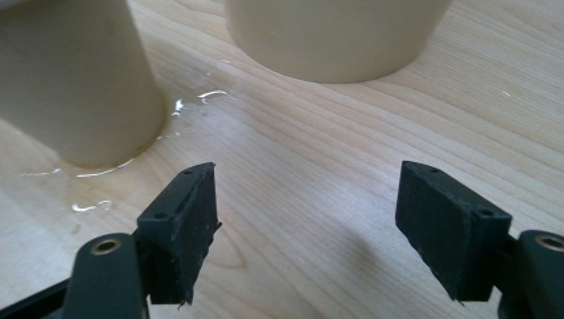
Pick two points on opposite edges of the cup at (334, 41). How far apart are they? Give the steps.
Real size: about 11.0 cm
Opposite edges: (234, 41), (426, 41)
Apparent size = 426 - 234 = 192 px
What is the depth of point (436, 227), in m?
0.08
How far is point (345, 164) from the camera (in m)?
0.14
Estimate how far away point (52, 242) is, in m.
0.12
